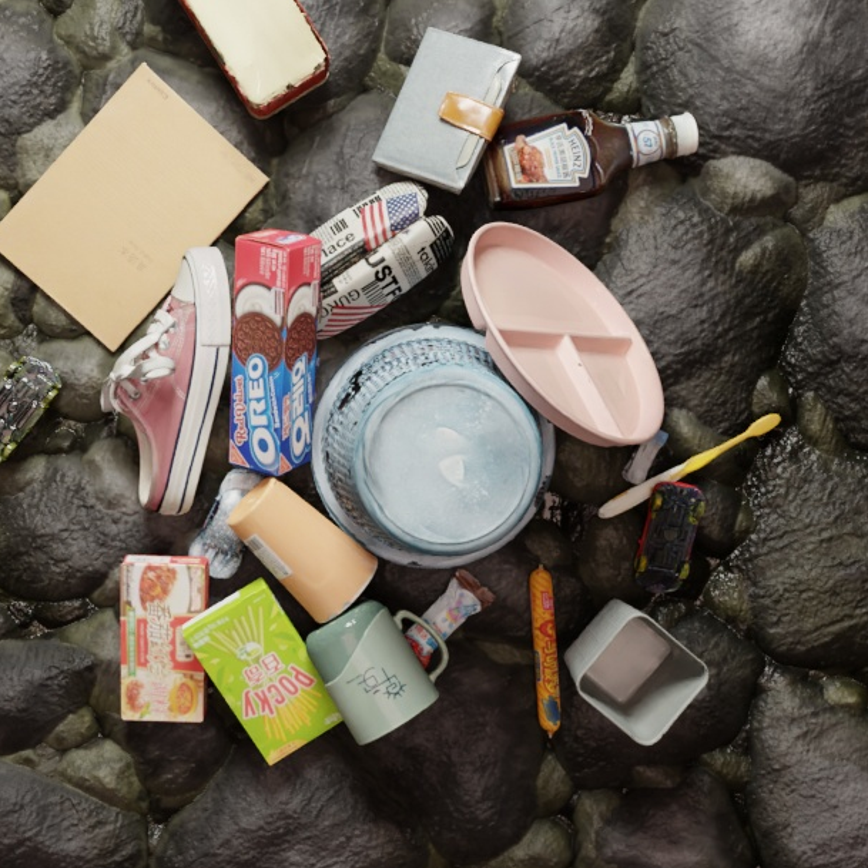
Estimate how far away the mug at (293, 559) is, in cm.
115.7
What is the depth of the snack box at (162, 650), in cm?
117.9
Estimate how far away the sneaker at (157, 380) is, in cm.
113.9
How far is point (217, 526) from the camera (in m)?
1.170
